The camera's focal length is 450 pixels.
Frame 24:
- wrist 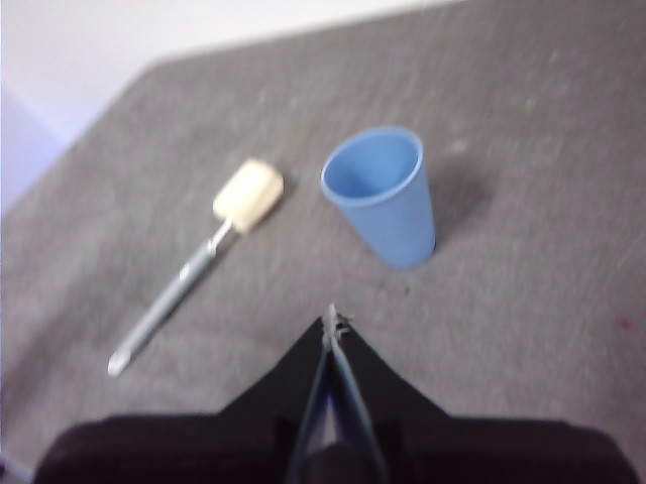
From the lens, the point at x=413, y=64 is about 605 mm away.
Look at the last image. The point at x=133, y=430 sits 55 mm from the camera.
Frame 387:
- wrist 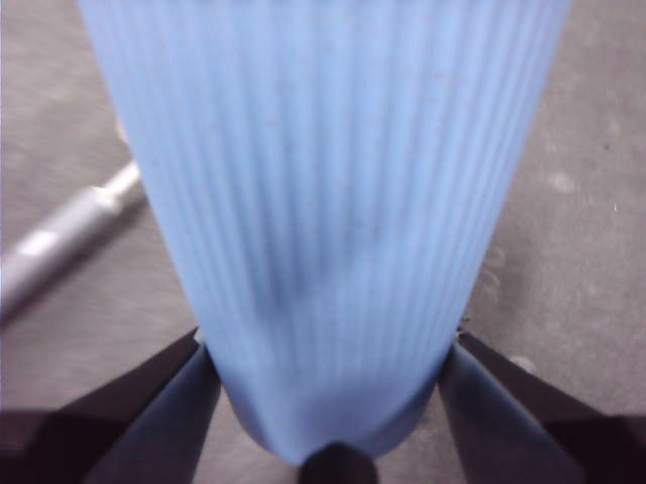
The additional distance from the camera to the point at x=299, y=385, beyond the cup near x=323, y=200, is 28 mm.
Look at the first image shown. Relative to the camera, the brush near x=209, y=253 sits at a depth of 516 mm.
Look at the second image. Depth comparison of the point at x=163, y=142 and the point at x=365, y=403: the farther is the point at x=365, y=403.
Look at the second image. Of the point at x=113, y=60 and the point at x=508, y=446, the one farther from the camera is the point at x=508, y=446.
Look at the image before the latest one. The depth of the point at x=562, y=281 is 349 mm.
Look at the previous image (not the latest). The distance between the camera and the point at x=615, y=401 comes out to 288 mm.
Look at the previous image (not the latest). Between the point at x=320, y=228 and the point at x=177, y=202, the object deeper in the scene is the point at x=177, y=202.
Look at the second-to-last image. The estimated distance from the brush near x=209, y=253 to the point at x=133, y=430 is 474 mm.
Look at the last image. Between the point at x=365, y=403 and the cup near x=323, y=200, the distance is 52 mm.
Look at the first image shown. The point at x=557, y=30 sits 533 mm from the camera.
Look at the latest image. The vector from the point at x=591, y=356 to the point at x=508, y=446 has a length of 156 mm.
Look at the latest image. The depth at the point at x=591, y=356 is 216 mm.
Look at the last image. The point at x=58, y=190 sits 273 mm from the camera.
